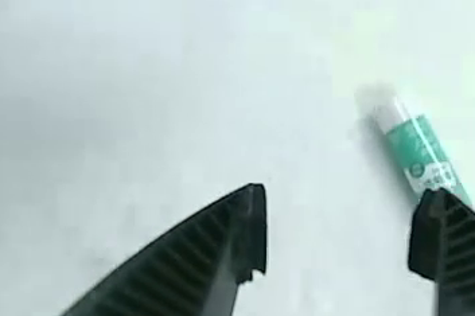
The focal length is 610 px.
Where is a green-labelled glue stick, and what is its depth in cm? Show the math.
Position in the image: (416, 148)
Endpoints: (396, 160), (436, 138)
Size in pixels = sqrt((436 - 396)**2 + (160 - 138)**2) = 46 px
True size ~ 2.0 cm
Distance = focal length * true size / size in pixels = 610 * 2.0 / 46 = 26.5 cm
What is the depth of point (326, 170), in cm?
27.3
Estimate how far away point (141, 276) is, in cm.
10.2
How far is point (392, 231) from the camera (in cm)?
26.9
